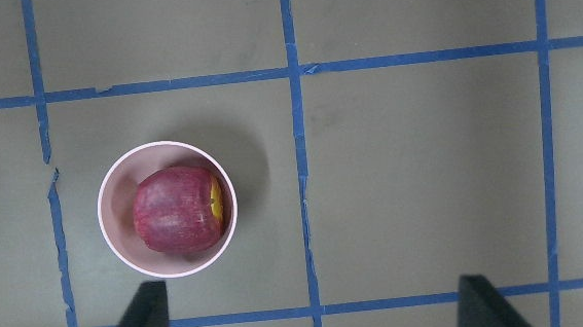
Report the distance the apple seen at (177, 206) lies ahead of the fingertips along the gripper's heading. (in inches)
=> Roughly 9.1in ahead of the tips.
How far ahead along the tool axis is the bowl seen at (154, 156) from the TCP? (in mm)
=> About 281mm.
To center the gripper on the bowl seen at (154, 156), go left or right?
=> For the bowl seen at (154, 156), it's left.
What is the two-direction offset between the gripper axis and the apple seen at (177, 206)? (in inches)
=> You'd move 3.7in left and 1.6in down.
